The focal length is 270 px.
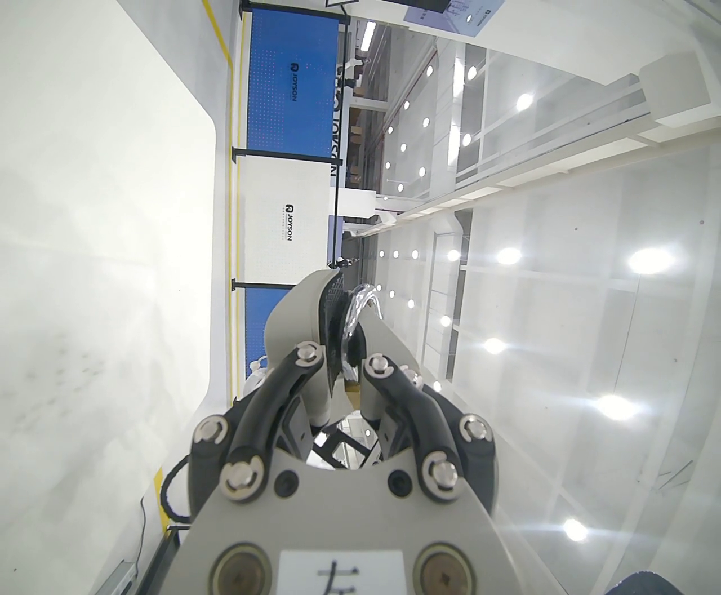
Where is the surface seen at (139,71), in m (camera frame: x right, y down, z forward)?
(-0.238, -0.256, 0.279)

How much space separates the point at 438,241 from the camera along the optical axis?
9.412 metres

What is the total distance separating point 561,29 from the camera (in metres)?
2.389

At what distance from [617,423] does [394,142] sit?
1112.1cm

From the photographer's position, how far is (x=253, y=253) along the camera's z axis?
3.110 meters

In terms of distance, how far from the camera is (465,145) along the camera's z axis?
7504 millimetres

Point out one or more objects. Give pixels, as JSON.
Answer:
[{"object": "shiny shackle", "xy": [364, 298]}]

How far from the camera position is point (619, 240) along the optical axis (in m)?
4.259

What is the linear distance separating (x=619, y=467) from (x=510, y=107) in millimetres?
7712

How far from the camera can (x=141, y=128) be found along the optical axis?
30.0 centimetres

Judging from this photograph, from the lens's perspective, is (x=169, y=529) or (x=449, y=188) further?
(x=449, y=188)

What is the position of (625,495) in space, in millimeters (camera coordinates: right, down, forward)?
(4883, 3503, 4225)

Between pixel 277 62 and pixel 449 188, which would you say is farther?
pixel 449 188

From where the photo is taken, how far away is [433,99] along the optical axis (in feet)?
27.261

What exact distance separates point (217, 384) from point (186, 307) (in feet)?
9.336

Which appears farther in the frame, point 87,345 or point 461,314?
point 461,314

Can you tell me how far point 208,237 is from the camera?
55.5cm

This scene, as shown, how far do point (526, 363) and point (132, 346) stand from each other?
7.612 metres
